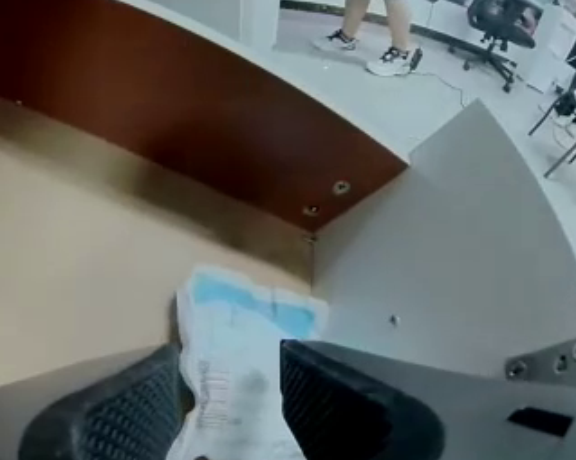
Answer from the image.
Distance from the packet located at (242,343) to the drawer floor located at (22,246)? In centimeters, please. 13.3
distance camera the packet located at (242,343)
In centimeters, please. 13.5
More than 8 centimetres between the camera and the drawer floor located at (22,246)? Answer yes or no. Yes.
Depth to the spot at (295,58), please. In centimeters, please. 138.4
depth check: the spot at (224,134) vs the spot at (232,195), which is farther spot at (232,195)
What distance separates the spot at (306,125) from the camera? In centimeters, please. 15.6
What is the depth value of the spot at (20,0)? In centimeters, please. 7.2
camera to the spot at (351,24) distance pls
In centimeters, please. 149.7
